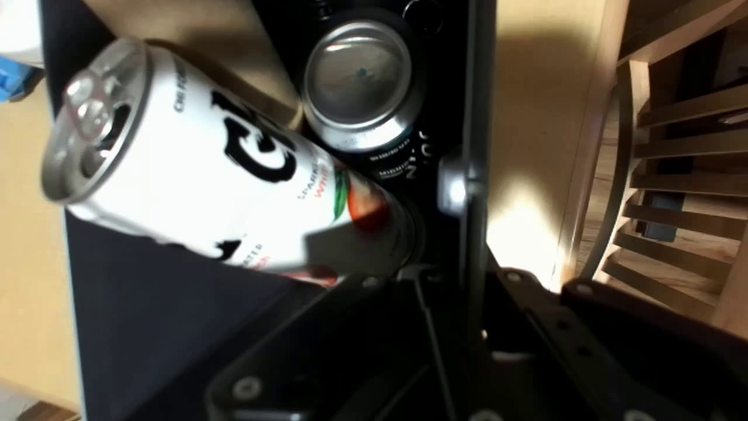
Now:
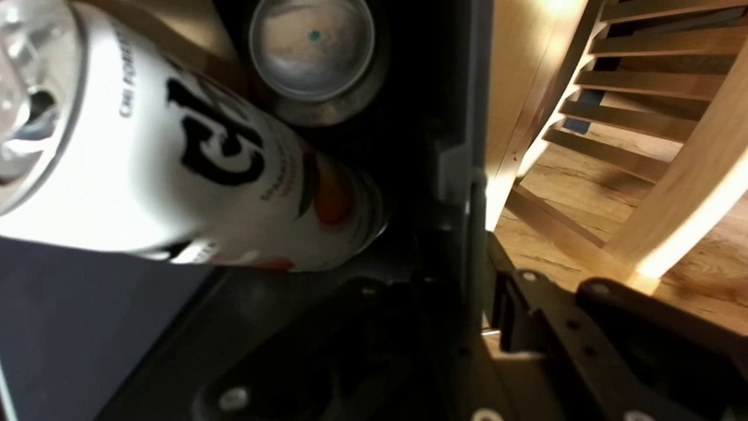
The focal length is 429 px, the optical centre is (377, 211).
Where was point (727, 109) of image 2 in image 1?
out of view
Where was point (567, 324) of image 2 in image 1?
on the gripper
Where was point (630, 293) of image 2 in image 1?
on the gripper
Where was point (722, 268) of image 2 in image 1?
out of view
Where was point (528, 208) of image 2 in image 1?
hidden
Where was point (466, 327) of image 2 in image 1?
on the gripper
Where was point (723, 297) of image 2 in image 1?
out of view
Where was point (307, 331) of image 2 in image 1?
on the gripper
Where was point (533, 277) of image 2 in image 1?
on the gripper
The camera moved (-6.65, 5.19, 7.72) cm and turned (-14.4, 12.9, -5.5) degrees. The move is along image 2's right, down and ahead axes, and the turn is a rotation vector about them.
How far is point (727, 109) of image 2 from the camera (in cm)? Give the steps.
Same point in image 1: out of view, so can't triangulate
Depth by eye ≈ 38.4 cm
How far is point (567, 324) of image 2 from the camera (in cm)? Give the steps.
Same point in image 1: it moves with the camera, so can't triangulate
Depth by eye ≈ 9.8 cm
